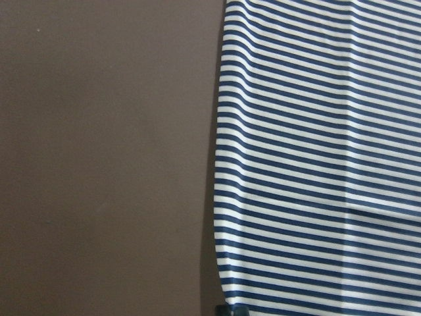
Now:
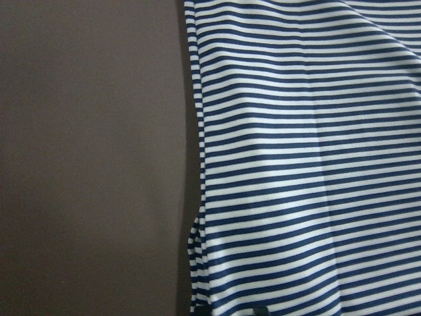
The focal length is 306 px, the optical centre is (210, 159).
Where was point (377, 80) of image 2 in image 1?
out of view
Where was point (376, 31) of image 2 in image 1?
out of view
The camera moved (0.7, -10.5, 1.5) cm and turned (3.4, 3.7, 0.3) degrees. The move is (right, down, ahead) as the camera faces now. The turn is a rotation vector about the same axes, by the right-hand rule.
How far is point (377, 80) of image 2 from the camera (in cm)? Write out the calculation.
In image 1: out of view, so can't triangulate
Depth ≈ 22.5 cm
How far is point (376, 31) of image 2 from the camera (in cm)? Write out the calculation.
In image 1: out of view, so can't triangulate
Depth ≈ 22.8 cm
